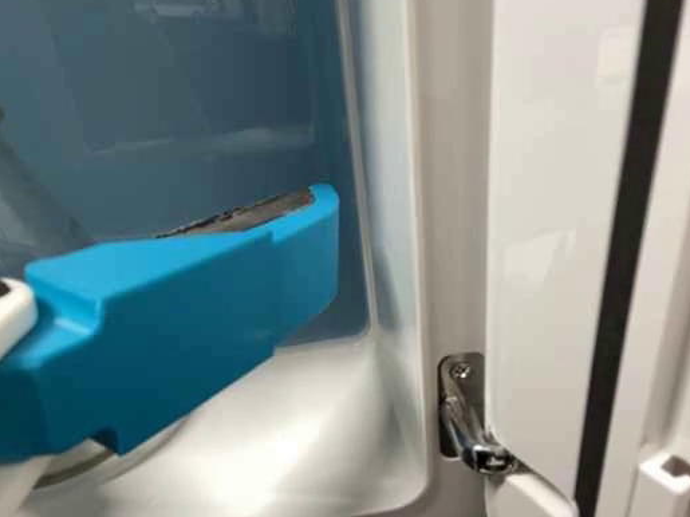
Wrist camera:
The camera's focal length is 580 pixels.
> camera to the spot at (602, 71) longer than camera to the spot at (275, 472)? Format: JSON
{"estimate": false}
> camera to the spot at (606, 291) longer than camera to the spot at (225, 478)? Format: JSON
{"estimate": false}
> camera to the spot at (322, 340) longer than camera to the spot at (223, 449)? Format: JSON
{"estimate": true}
